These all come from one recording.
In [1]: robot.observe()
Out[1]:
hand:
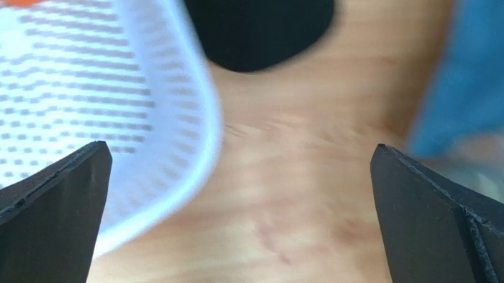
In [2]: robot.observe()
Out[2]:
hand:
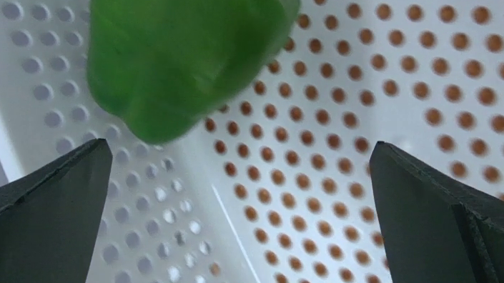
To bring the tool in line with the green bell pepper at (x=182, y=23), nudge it left.
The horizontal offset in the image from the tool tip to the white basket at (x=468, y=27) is 87 millimeters right.
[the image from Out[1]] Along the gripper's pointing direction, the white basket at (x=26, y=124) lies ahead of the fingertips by 148 millimeters.
